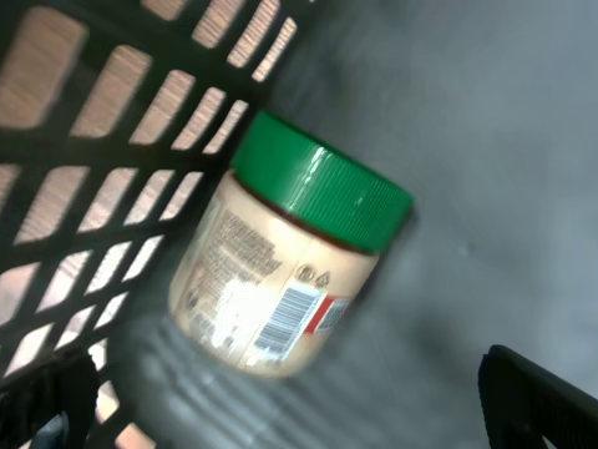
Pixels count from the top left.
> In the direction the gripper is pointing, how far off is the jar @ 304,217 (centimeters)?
5.1 cm.
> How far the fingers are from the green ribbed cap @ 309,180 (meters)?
It measures 0.062 m.
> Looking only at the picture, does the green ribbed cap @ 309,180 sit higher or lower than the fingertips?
In the picture, the green ribbed cap @ 309,180 appears higher than the fingertips.
